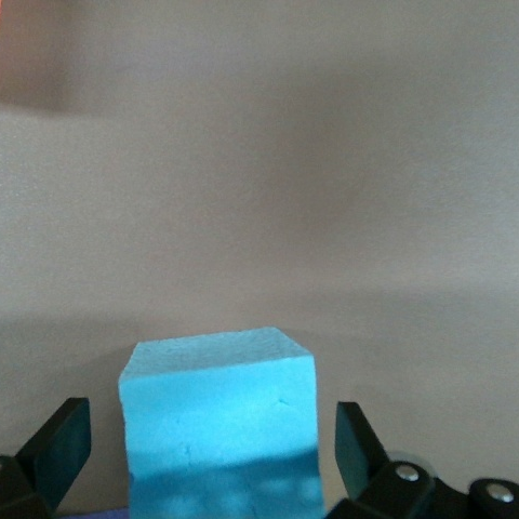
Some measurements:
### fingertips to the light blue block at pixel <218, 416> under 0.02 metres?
No

